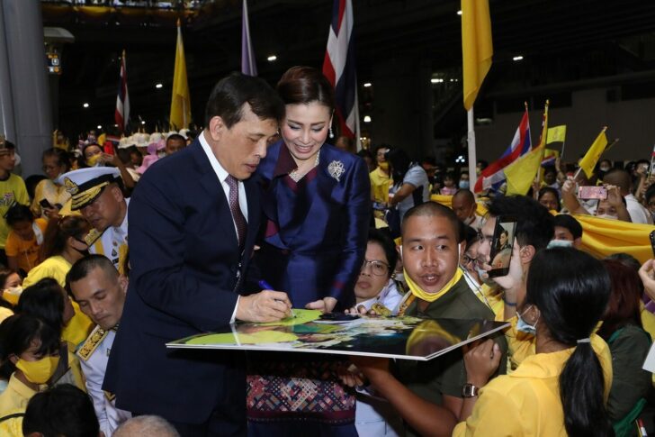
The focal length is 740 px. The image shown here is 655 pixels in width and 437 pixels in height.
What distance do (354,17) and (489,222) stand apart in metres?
18.0

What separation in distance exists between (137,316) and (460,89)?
97.8 feet

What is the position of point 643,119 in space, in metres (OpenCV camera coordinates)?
(10.14, -3.17, 23.58)

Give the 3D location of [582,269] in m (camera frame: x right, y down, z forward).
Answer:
(0.81, 0.16, 2.35)

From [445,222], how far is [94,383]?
2.24 m

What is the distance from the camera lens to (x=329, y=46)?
353 inches

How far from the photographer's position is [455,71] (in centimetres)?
3309

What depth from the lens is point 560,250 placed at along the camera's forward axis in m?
2.43

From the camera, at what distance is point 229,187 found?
2.79 m

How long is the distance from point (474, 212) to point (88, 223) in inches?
160

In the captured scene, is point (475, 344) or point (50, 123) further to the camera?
point (50, 123)

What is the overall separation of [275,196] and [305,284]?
413mm

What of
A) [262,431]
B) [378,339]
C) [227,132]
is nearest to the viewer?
[378,339]

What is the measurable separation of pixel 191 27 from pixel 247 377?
25320 mm

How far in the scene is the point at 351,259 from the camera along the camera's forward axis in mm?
3293

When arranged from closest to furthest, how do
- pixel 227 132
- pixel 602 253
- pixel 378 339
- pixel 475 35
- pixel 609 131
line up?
pixel 378 339 → pixel 227 132 → pixel 602 253 → pixel 475 35 → pixel 609 131

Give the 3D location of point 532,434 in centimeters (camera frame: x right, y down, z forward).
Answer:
(63, 67, 228)

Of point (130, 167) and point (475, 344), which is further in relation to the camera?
point (130, 167)

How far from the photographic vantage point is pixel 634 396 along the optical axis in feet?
11.0

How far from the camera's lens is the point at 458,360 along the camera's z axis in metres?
2.67

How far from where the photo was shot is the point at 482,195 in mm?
8125

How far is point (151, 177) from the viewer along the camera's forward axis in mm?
2637

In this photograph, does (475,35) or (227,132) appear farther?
(475,35)
